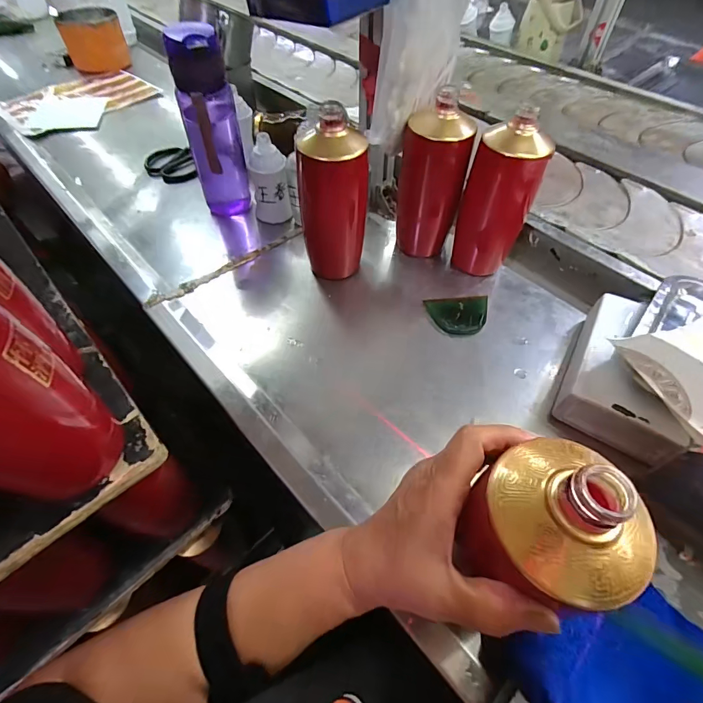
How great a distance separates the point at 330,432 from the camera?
399 mm

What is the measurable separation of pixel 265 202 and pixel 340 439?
0.37 m

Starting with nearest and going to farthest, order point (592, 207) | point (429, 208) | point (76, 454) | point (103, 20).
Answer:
point (76, 454)
point (429, 208)
point (592, 207)
point (103, 20)

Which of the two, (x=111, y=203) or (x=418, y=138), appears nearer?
(x=418, y=138)

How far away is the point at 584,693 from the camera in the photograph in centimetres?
24.7

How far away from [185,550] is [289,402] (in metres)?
0.26

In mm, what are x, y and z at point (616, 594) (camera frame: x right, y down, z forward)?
(115, 106, 171)

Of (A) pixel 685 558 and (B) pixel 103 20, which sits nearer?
(A) pixel 685 558

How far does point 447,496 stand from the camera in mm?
219

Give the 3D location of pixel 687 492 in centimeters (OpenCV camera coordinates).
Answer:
(27.1, 11.4, 31.7)

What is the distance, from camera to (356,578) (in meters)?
0.23

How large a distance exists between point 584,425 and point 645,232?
0.34m

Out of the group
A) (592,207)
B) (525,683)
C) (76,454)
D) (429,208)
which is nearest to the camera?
(525,683)

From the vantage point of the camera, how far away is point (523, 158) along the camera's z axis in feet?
1.39

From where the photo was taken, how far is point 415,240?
0.56 metres

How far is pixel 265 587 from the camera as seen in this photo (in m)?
0.25

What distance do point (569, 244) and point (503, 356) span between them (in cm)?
19.4

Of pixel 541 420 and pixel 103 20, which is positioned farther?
pixel 103 20

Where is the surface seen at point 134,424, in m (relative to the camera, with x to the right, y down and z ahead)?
(-0.177, 0.060, 0.321)

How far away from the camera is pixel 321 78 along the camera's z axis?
86.6 cm

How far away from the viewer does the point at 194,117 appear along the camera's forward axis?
0.49 m

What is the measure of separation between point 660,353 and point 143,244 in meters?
1.20

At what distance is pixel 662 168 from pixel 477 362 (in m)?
0.48
